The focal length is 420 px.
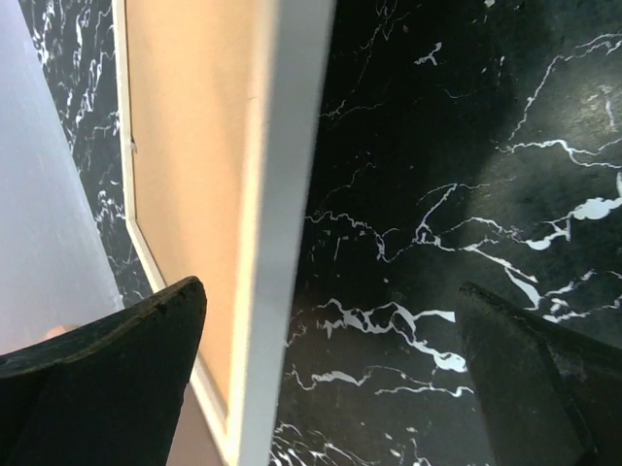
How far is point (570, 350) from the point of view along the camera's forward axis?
0.08 metres

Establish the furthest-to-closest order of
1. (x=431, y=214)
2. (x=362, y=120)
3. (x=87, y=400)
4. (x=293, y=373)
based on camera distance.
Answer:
(x=293, y=373) → (x=362, y=120) → (x=431, y=214) → (x=87, y=400)

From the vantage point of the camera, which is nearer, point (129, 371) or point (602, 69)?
point (129, 371)

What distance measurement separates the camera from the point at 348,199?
0.26 m

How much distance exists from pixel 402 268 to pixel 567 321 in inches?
3.44

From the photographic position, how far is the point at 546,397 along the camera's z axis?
8.4 centimetres

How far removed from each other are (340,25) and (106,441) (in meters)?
0.22

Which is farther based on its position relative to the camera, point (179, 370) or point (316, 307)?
point (316, 307)

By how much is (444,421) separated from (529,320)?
0.551ft

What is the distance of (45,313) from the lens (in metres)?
0.59

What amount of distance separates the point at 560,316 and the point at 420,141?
106mm

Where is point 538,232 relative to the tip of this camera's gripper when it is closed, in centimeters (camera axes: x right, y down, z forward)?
(9.3, -1.9, 2.9)

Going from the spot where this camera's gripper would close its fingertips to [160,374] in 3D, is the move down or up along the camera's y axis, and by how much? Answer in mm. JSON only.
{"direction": "down", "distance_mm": 19}

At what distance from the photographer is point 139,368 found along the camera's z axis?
0.338 ft

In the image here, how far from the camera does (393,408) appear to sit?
10.54 inches

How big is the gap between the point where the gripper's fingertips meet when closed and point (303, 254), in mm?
151

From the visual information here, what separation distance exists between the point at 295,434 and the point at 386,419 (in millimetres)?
117

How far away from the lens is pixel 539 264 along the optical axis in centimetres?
18.1

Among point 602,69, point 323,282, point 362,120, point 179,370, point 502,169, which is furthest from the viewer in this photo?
point 323,282

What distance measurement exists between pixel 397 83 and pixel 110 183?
1.479 ft

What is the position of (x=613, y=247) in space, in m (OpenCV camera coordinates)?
(0.120, 0.006, 0.158)

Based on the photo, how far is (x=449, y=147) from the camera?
0.659 feet

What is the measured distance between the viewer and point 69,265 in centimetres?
62.3

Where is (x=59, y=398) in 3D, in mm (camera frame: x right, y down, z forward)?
(-43, 29, 74)

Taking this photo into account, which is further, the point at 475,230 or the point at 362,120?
the point at 362,120

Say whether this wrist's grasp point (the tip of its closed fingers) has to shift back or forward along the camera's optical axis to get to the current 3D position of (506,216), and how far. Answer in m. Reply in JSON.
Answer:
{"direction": "forward", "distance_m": 0.038}

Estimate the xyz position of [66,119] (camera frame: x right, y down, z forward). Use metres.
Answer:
(-0.347, -0.161, 0.617)
